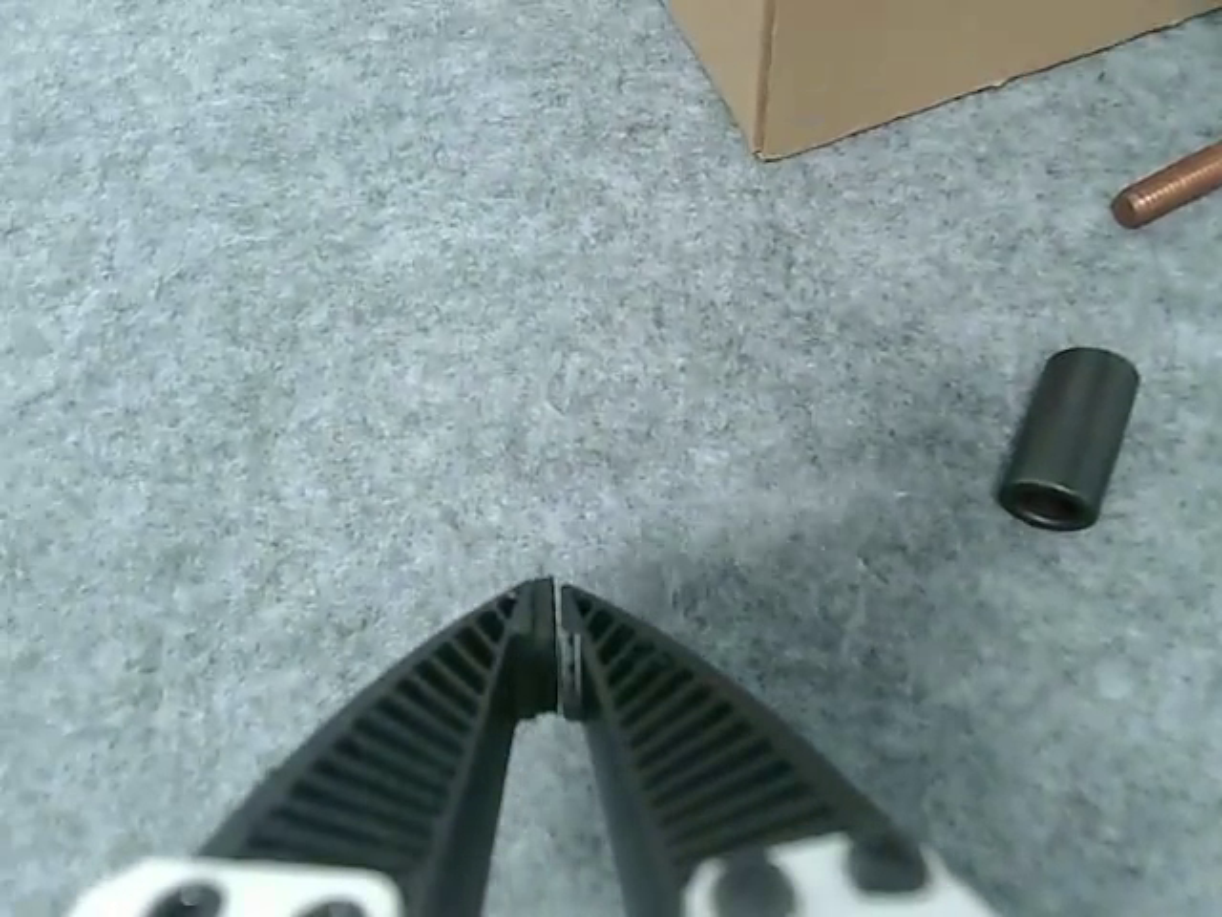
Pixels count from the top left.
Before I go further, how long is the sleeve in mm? around 35 mm
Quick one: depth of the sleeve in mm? Roughly 152 mm from the viewpoint.
